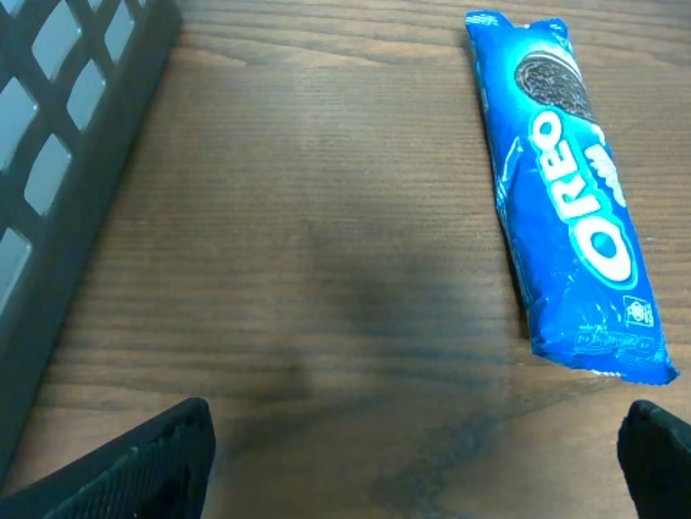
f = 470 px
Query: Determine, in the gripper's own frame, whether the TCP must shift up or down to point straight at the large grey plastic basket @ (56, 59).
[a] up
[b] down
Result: [a] up
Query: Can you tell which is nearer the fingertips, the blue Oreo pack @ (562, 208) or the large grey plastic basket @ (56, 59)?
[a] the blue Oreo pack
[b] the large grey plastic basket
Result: [a] the blue Oreo pack
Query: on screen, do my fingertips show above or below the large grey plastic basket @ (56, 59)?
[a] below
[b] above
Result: [a] below
